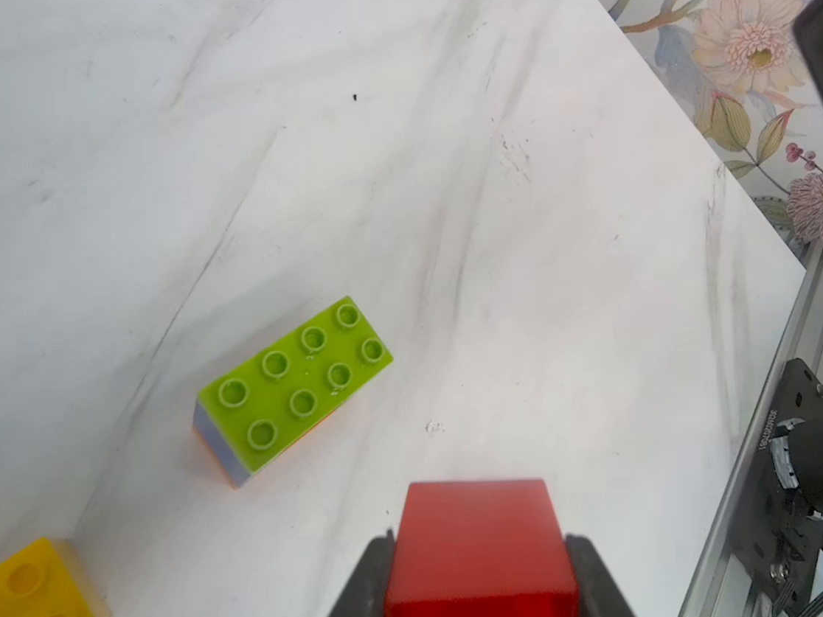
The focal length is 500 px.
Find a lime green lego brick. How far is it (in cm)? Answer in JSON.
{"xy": [279, 394], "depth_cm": 17.5}
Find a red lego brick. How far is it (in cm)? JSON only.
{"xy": [481, 600], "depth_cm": 7.0}
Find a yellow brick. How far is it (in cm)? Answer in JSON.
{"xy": [28, 612], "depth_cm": 13.9}
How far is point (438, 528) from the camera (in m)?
0.087
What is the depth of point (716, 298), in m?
0.439
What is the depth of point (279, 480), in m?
0.217
